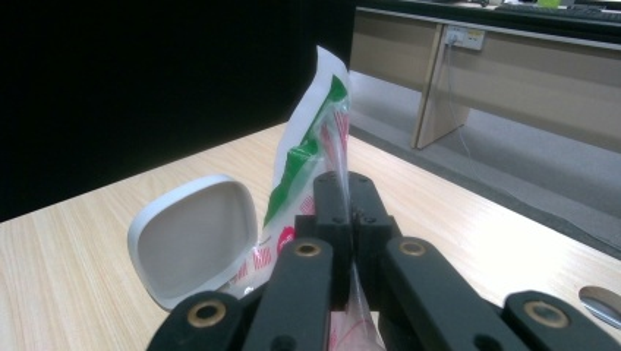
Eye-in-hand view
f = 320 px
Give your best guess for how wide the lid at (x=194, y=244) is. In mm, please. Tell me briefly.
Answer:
The lid at (x=194, y=244) is roughly 76 mm across.
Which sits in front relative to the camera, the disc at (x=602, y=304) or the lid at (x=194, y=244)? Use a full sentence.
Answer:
Of the disc at (x=602, y=304) and the lid at (x=194, y=244), the shallower in depth is the lid.
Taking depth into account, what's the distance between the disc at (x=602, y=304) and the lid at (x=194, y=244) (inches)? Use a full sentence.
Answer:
The distance from the disc at (x=602, y=304) to the lid at (x=194, y=244) is 15.6 in.
